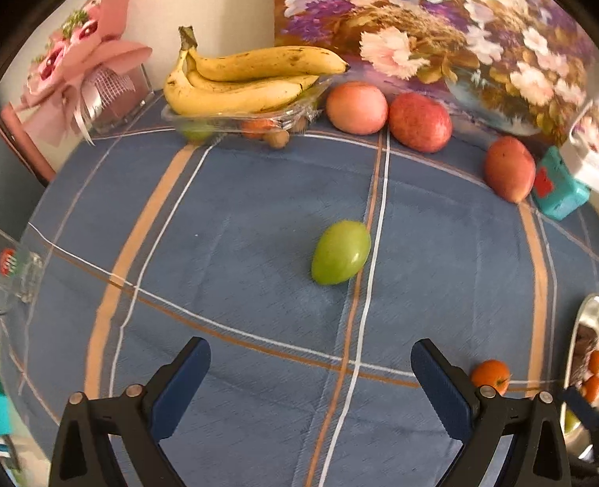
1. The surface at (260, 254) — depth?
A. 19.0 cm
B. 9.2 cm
A. 19.0 cm
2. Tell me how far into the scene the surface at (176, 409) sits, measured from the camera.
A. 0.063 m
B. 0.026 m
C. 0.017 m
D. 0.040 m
A. 0.063 m
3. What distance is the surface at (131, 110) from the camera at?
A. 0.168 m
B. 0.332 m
B. 0.332 m
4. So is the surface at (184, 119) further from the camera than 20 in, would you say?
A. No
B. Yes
A. No
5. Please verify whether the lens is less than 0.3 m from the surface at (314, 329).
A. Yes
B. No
A. Yes
